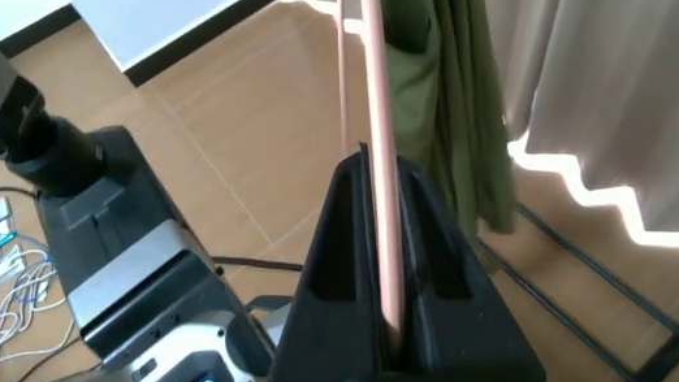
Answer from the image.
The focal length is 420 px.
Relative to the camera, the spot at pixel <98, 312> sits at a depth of 0.43 metres.
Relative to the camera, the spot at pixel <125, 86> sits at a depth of 1.98 metres.
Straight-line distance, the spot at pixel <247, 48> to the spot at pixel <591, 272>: 1.55 metres.
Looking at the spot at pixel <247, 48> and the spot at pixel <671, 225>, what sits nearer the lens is the spot at pixel <671, 225>.
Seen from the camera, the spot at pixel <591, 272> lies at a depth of 0.98 metres.
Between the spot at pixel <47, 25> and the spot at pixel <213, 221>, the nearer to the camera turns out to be the spot at pixel <213, 221>.
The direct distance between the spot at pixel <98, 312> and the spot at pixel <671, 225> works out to 1.15 metres.
